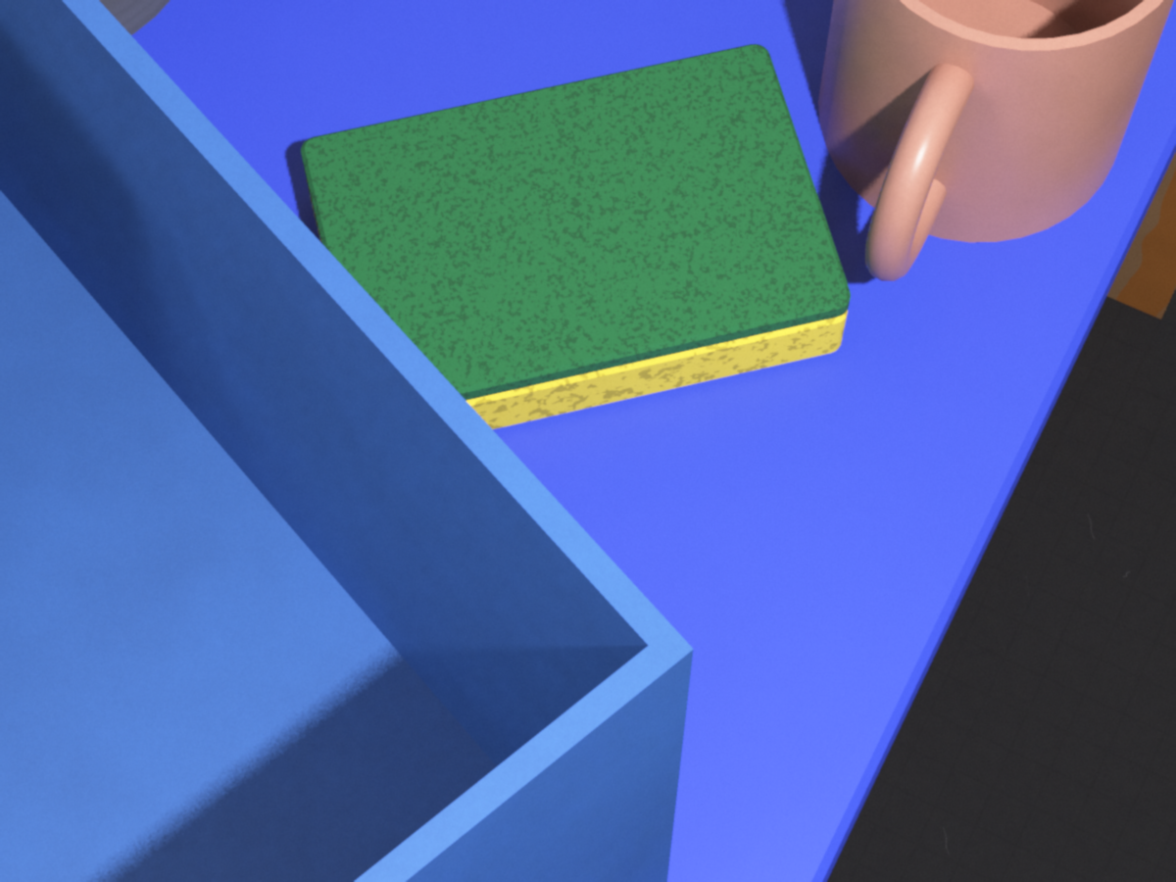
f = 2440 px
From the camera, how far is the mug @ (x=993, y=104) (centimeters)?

Its depth is about 53.6 cm.

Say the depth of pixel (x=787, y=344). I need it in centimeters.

It's 56.4 cm away.

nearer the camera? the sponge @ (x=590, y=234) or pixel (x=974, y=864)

That's the sponge @ (x=590, y=234).

